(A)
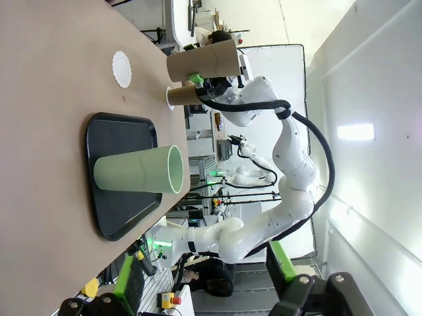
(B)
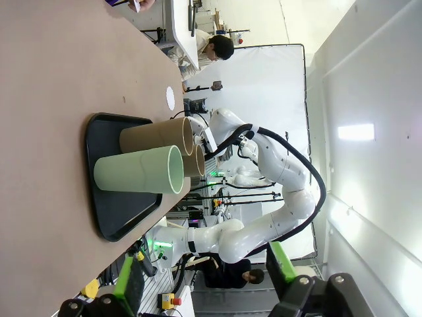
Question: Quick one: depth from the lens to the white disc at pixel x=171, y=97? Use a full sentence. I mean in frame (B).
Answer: The camera is separated from the white disc at pixel x=171, y=97 by 0.94 m.

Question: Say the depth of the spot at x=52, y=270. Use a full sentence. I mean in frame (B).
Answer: Measured from the camera, the spot at x=52, y=270 is 0.28 m away.

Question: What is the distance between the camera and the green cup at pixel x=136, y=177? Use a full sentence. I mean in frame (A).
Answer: The depth of the green cup at pixel x=136, y=177 is 0.40 m.

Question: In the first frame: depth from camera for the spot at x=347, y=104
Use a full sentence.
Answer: Relative to the camera, the spot at x=347, y=104 sits at a depth of 2.90 m.

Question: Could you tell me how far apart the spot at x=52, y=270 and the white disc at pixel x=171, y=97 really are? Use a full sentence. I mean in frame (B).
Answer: Measured point to point, the spot at x=52, y=270 and the white disc at pixel x=171, y=97 are 0.79 m apart.

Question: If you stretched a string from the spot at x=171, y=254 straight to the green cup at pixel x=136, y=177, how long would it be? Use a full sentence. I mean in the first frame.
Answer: A string stretched from the spot at x=171, y=254 to the green cup at pixel x=136, y=177 would measure 0.68 m.

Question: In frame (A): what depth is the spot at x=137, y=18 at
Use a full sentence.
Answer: The estimated depth of the spot at x=137, y=18 from the camera is 2.50 m.

